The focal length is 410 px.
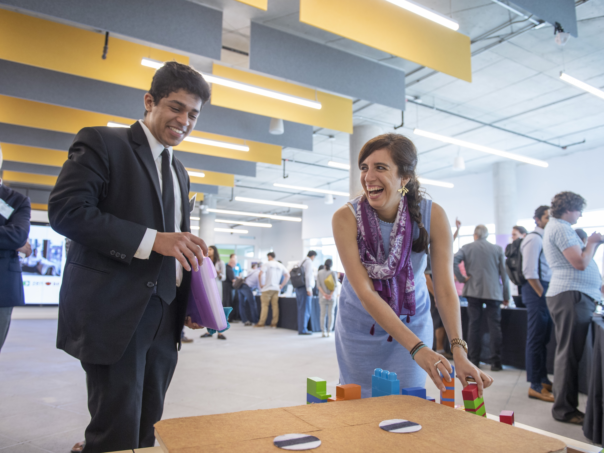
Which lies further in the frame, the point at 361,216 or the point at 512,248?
the point at 512,248

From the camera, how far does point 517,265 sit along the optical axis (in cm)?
425

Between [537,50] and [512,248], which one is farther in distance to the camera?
[537,50]

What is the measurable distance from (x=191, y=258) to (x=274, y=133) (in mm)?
6495

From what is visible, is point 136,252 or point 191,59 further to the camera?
point 191,59

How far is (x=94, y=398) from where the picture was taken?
38.7 inches

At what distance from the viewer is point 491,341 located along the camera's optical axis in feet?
14.5

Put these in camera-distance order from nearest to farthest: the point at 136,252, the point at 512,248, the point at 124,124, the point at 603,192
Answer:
the point at 136,252 < the point at 512,248 < the point at 124,124 < the point at 603,192

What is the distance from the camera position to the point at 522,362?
446 cm

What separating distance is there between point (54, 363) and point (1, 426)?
2.16m

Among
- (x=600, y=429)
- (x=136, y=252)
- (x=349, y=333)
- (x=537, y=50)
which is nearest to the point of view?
(x=136, y=252)

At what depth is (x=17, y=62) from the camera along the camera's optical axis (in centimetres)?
552

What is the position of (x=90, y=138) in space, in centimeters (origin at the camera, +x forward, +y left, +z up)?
(103, 53, 22)

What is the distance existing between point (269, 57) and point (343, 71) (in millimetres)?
1104

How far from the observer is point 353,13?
13.1 ft

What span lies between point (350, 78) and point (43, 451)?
515 centimetres

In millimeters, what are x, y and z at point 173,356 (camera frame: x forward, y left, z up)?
(1152, 361, -363)

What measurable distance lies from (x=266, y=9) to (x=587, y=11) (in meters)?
4.38

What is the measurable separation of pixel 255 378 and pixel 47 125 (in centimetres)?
558

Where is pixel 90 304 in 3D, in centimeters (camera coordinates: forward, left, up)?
(95, 49, -18)

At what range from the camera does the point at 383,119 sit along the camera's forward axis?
8.48m

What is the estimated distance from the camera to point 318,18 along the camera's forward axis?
3.74 m

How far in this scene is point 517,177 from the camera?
35.3ft
